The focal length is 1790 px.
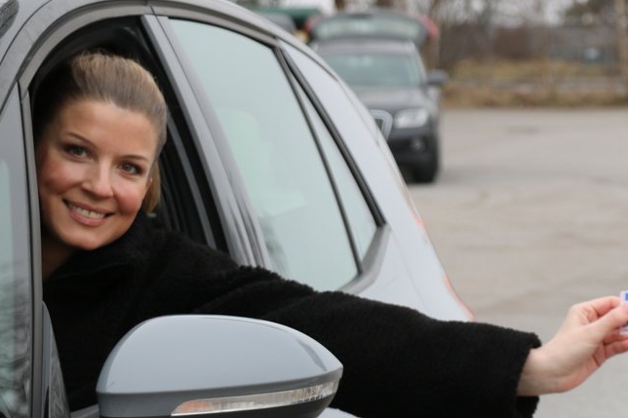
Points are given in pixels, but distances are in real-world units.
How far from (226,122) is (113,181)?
1.79ft

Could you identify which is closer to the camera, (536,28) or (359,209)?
(359,209)

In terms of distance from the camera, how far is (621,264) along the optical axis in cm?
1339

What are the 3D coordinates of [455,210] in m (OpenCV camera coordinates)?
(1.40, 0.02, 17.64)

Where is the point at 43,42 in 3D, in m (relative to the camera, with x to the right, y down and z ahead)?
(-0.34, -0.21, 2.31)

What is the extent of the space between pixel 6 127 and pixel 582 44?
3997 centimetres

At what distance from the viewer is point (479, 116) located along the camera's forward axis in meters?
35.6

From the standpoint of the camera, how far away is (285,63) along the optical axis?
3393 mm

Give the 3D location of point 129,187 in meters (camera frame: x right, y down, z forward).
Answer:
(-0.25, -0.03, 2.49)

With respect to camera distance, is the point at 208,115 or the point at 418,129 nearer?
the point at 208,115

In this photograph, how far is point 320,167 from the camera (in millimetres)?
3357

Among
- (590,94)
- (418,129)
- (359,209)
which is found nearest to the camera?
(359,209)

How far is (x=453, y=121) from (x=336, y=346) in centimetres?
3144

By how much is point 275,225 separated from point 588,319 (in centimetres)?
70

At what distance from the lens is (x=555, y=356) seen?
247cm

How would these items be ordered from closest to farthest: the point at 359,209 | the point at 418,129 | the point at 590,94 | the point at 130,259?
the point at 130,259
the point at 359,209
the point at 418,129
the point at 590,94

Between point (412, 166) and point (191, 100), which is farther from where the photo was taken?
point (412, 166)

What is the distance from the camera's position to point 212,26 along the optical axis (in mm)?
3089

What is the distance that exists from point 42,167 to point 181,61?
16.0 inches

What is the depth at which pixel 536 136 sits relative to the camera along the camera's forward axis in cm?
2872

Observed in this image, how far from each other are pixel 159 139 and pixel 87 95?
15cm

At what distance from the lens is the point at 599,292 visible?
11812 mm

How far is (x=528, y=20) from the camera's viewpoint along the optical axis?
143 ft
